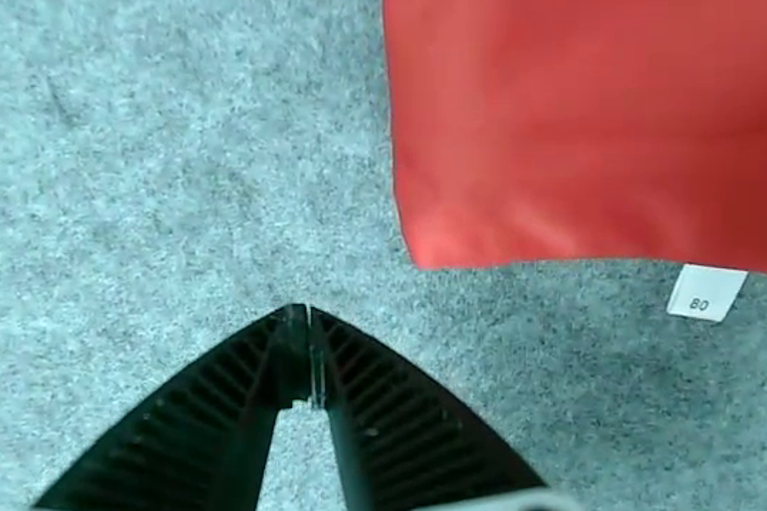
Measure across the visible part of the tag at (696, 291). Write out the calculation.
Physical size ≈ 1.9 cm
Opposite edges: (673, 288), (737, 297)
Apparent size = √((737 − 673)² + (297 − 288)²) = 65 px
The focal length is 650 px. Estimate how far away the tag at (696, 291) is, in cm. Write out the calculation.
Depth = focal length × physical size / apparent size = 650 × 1.9 / 65 = 19.0 cm
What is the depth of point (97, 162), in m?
0.188
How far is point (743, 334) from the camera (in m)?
0.194
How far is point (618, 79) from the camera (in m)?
0.163
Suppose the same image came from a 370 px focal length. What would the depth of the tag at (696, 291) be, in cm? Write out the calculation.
Depth = focal length × physical size / apparent size = 370 × 1.9 / 65 = 10.8 cm
